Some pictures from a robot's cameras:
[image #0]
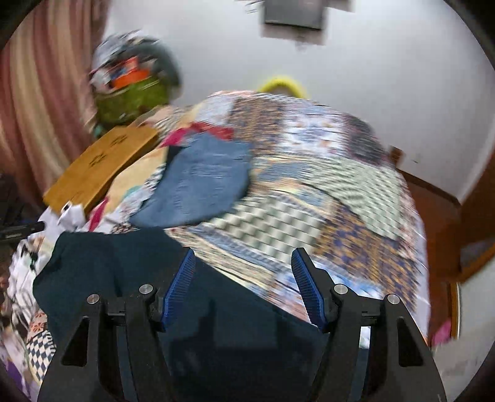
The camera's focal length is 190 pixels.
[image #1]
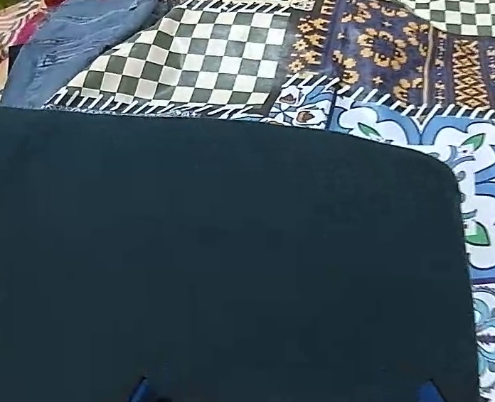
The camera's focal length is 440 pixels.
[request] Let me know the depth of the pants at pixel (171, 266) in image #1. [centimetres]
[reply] 15.7 cm.
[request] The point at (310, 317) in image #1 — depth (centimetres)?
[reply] 14.1 cm.
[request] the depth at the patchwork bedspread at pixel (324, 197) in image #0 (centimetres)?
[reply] 32.7 cm.
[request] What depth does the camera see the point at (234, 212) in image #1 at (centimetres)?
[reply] 17.3 cm.
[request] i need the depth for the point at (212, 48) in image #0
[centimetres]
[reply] 104.9 cm.
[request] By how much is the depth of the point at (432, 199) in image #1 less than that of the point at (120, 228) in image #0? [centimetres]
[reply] 18.3 cm.
